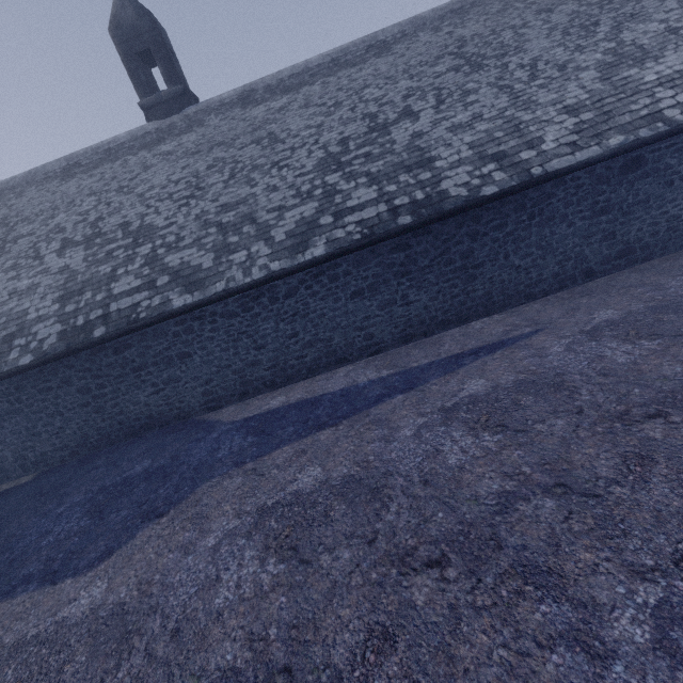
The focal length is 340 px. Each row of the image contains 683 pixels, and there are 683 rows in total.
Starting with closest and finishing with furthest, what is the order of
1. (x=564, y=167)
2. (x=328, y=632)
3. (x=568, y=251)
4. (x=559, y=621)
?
(x=559, y=621), (x=328, y=632), (x=564, y=167), (x=568, y=251)

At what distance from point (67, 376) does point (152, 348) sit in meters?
2.35

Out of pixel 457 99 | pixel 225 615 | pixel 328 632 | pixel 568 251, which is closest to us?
pixel 328 632

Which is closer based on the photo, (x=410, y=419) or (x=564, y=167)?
(x=410, y=419)

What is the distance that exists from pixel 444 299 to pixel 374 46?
33.0ft

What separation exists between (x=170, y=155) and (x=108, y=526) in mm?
11426

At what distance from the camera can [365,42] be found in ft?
39.9

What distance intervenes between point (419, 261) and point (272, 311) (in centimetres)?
384

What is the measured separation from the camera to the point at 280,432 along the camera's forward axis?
7.04 m

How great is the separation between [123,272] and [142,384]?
10.1 feet

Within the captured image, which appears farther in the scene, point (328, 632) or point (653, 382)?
point (653, 382)

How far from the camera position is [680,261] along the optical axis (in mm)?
8016

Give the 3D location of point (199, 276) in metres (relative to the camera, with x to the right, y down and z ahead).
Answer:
(-3.58, -1.62, 8.59)

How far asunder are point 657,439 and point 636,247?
686cm

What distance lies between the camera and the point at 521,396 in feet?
18.0

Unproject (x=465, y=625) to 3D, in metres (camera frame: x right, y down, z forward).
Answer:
(1.07, 2.44, 2.93)

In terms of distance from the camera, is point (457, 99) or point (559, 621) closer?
point (559, 621)

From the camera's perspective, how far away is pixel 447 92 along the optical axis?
9.85m

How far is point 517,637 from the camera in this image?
9.01 ft

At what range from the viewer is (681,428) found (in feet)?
13.0

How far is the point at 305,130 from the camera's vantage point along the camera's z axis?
35.0 ft

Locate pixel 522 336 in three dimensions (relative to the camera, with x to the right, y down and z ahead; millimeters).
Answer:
(3861, -103, 7289)

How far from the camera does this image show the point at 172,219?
996 cm
